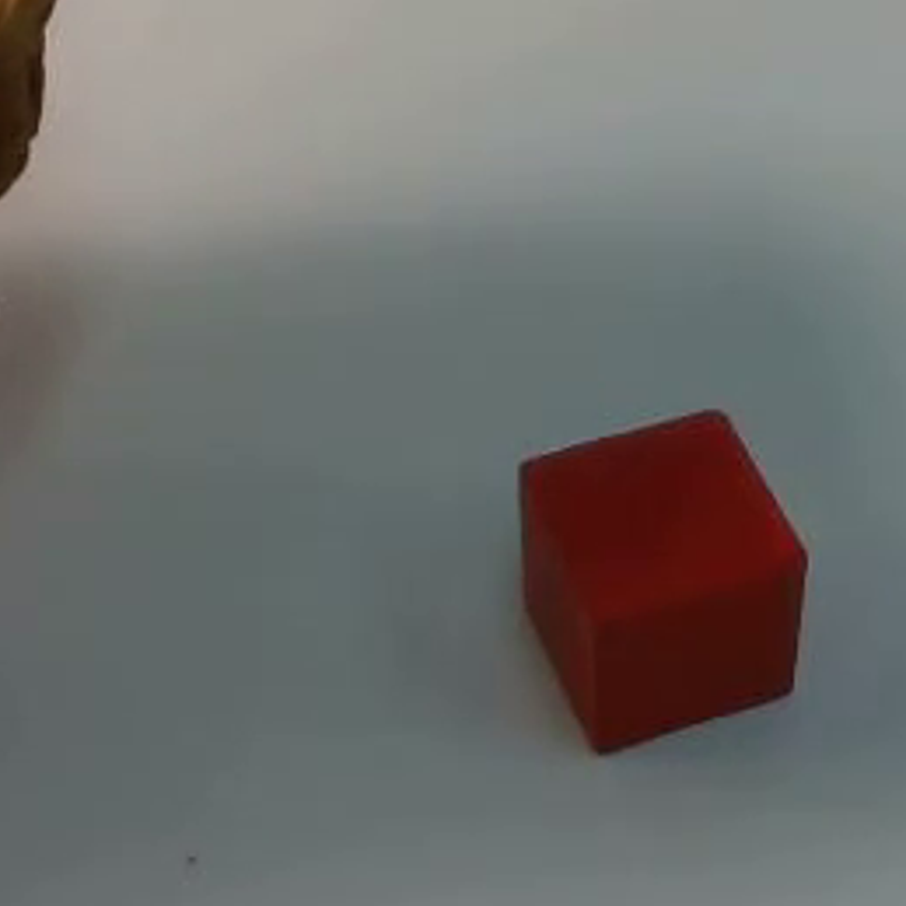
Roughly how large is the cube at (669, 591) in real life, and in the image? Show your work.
Physical span ≈ 6.7 cm
Opposite edges: (619, 437), (711, 720)
Span in pixels = √((711 − 619)² + (720 − 437)²) = 298 px
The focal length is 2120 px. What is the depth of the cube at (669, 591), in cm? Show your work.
Depth = focal length × physical span ÷ span in pixels = 2120 × 6.7 ÷ 298 = 47.7 cm
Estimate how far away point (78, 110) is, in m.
0.638
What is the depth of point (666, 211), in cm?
60.1
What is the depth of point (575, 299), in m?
0.578
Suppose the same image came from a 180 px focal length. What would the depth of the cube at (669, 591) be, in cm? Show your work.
Depth = focal length × physical span ÷ span in pixels = 180 × 6.7 ÷ 298 = 4.0 cm
